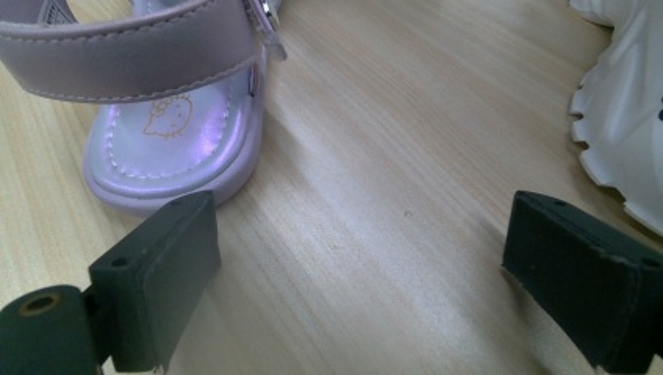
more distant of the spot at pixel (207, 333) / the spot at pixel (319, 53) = The spot at pixel (319, 53)
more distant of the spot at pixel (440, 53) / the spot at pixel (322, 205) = The spot at pixel (440, 53)
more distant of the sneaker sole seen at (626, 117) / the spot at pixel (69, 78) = The sneaker sole seen at (626, 117)
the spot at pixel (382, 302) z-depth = 4 inches
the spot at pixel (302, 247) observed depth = 4 inches
